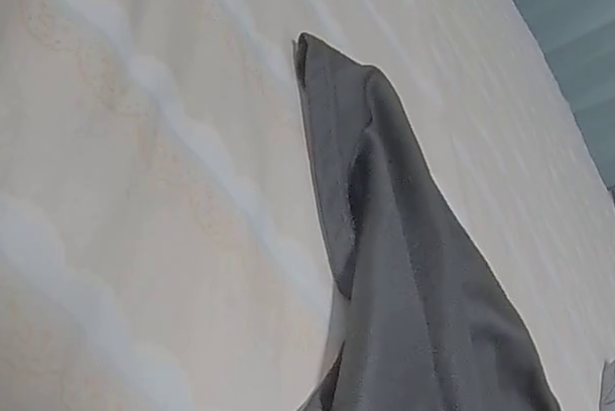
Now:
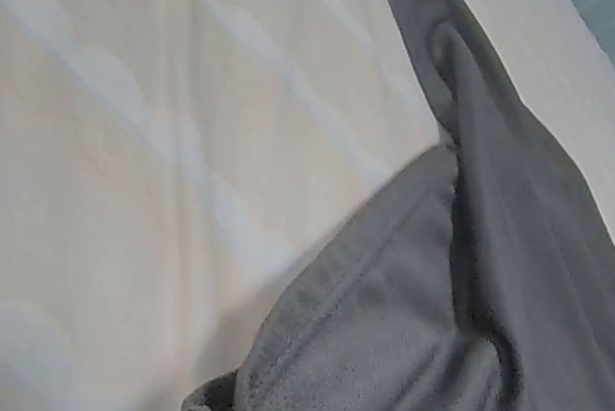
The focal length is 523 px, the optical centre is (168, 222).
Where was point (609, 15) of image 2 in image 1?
[576, 57]
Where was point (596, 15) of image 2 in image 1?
[562, 55]
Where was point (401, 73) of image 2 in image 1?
[295, 237]
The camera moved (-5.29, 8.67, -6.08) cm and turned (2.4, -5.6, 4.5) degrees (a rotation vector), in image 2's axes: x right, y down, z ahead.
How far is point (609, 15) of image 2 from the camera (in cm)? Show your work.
In image 1: (576, 57)
Lens distortion: too large to triangulate
Depth ≈ 115.6 cm
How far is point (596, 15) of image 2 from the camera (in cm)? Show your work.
In image 1: (562, 55)
Lens distortion: too large to triangulate
Depth ≈ 117.7 cm
